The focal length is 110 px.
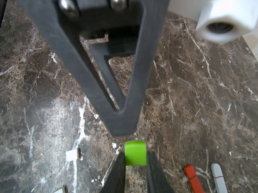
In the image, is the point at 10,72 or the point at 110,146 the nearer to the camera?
the point at 110,146

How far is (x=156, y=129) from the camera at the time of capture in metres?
0.224

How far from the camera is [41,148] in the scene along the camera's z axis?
19.7cm

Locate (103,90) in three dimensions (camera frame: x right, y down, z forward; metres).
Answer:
(-0.014, -0.003, 0.063)

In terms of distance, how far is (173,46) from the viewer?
0.304 m

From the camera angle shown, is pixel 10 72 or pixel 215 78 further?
pixel 215 78

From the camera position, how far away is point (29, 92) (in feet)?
0.737

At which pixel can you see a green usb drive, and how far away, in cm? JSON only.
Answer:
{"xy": [135, 152], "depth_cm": 9.1}

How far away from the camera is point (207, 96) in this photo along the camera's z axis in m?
0.263

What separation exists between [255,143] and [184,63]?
0.805 feet

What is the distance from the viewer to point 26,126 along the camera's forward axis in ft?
0.675

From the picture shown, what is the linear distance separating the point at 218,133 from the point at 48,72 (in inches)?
15.62

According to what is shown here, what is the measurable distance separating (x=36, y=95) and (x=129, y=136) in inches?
7.69

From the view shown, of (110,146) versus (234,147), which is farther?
(234,147)

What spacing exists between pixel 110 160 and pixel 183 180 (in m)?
0.142

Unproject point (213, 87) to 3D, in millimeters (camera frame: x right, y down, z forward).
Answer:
(225, -21, 273)

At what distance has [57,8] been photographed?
0.158 feet

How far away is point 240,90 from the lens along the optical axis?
281 millimetres
